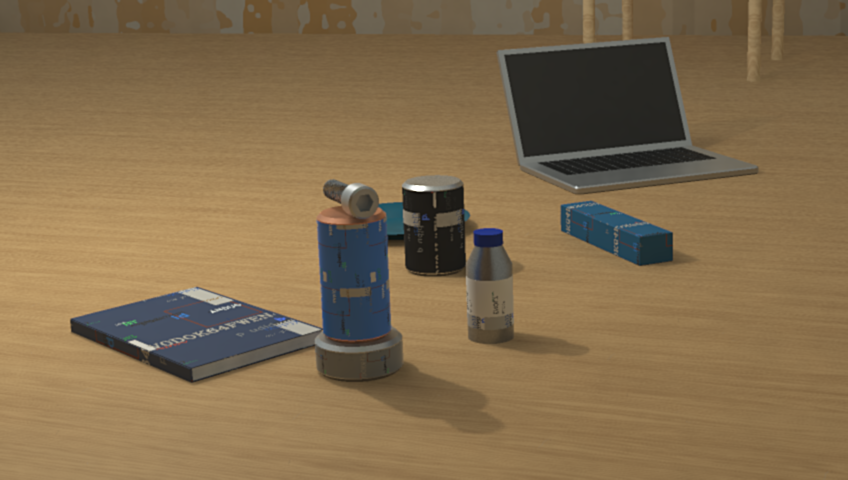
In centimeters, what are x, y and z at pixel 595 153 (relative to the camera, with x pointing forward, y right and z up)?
(230.2, 28.3, 14.3)

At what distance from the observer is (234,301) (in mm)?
1546

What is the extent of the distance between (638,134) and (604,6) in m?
1.907

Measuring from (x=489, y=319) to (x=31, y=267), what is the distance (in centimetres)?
67.8

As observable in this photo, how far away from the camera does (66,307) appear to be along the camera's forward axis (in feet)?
5.253

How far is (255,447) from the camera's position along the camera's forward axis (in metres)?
1.177

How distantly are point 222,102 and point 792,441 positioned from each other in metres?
2.166

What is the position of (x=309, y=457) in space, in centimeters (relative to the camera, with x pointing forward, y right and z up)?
(115.2, -9.4, -17.9)

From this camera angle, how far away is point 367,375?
1.319 metres

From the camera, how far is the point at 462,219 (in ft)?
5.483

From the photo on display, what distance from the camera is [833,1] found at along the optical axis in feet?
12.848

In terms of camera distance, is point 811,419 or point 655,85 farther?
point 655,85

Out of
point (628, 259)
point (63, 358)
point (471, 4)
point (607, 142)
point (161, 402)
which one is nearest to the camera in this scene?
point (161, 402)

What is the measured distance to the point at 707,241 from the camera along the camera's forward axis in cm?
178.2

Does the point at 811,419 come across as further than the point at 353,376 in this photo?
No

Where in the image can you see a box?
[617,233]

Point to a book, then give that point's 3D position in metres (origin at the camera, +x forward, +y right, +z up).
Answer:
(195, 333), at (1.439, -0.235, -0.096)

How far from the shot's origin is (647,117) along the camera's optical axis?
2344 millimetres

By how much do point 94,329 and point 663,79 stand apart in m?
1.229
